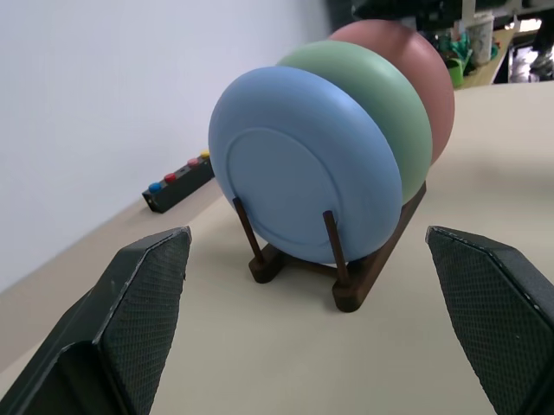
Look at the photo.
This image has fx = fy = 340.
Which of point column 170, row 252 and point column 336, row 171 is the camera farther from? Point column 336, row 171, I'd say.
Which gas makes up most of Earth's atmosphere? Nitrogen
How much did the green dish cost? Can't tell from a photo.
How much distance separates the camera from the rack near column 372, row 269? Depth: 312 mm.
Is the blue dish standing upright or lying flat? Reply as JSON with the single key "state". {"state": "upright"}
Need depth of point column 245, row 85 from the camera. I'd say 253 mm.
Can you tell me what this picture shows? Between my two dark gripper fingers, a brown rack on a pale table holds three upright round dishes in blue, green and pinkish red, with a dark strip bearing coloured knobs or buttons near the wall behind.
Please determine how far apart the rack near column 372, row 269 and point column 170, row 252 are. 255 mm or so.
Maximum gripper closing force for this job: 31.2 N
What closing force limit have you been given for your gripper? 31.2 N
